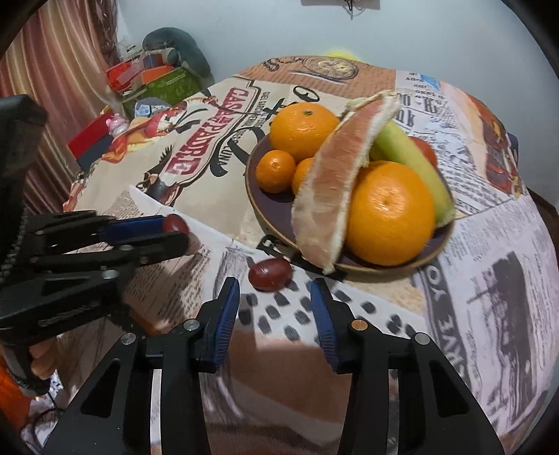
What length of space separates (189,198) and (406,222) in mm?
181

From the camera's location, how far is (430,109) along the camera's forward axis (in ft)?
0.841

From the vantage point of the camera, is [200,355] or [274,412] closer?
[200,355]

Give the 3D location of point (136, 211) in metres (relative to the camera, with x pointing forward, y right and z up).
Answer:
(0.203, -0.150, 0.022)

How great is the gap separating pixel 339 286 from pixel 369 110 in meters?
0.107

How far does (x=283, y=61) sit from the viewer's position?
38.2cm

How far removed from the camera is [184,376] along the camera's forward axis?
52 mm

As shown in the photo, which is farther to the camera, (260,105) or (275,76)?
(275,76)

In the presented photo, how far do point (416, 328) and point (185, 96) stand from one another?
1618 millimetres

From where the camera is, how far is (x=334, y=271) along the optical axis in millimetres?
140

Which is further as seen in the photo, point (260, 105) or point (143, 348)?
point (260, 105)

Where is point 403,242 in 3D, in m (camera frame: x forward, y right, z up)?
(0.098, 0.067, -0.006)

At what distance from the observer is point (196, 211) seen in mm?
185

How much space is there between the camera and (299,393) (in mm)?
98

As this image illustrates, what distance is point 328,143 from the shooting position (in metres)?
0.116

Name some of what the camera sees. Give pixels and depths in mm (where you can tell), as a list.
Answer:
- peeled pomelo wedge (328, 188): 109 mm
- curtain (53, 70)
- dark plate (258, 205): 151 mm

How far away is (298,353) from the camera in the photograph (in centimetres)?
11.3

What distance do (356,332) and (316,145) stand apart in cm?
13.5
